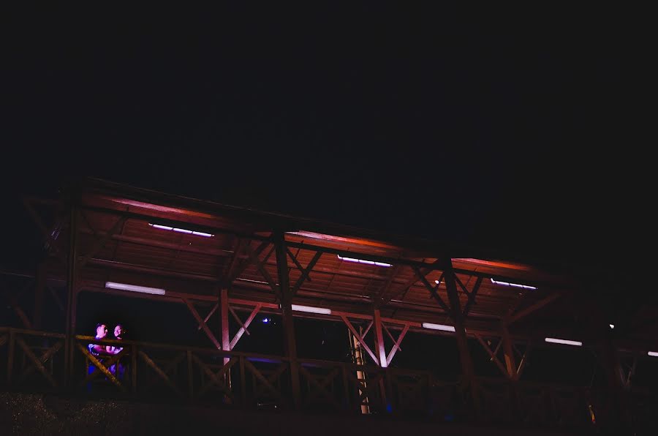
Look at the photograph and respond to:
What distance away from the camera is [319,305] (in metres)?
16.6

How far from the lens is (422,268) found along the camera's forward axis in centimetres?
1534

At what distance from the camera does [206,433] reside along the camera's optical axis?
10.1m

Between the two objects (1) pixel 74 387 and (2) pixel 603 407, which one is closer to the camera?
(1) pixel 74 387

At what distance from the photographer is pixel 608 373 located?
1449cm

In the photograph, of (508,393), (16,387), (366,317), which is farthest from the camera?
(366,317)

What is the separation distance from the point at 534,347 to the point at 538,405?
671cm

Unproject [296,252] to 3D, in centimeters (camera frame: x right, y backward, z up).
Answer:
(-70, -1461, -75)

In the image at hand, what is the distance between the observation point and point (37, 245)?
1315 cm

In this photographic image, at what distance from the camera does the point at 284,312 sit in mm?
11906

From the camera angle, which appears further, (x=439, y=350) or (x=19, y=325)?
(x=439, y=350)

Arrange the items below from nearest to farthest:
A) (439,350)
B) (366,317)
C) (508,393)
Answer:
(508,393)
(366,317)
(439,350)

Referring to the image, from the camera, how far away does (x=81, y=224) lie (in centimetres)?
1273

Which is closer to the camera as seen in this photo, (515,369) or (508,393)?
(508,393)

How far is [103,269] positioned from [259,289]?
11.6 ft

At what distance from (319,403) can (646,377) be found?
1350 centimetres

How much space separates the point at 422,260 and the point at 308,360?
4602 millimetres

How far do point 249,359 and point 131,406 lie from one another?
9.95 ft

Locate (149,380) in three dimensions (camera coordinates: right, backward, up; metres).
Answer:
(-2.85, -10.77, -2.57)

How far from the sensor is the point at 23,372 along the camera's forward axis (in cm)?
948

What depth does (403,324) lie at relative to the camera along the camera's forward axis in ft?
57.9

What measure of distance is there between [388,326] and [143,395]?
888cm

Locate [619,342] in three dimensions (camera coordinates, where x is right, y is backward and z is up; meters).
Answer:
(8.36, -19.52, -3.59)
